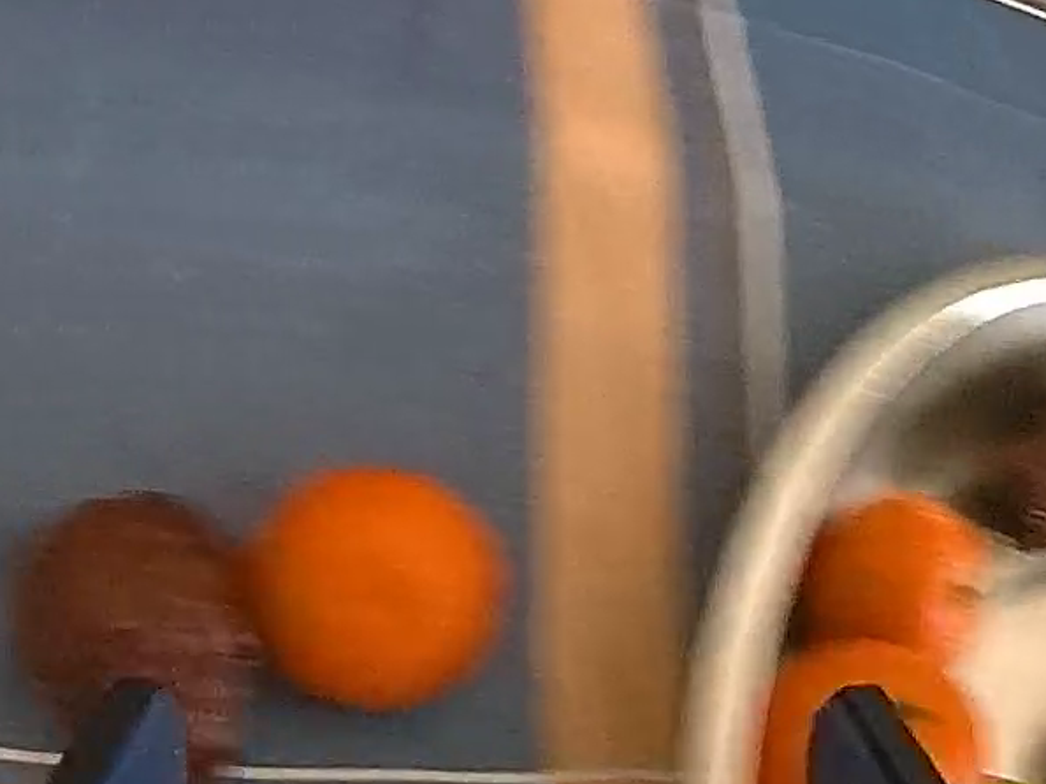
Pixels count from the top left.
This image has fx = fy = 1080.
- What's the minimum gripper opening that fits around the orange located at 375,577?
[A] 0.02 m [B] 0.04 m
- [B] 0.04 m
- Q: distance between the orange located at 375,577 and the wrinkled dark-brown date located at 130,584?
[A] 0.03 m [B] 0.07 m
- [A] 0.03 m
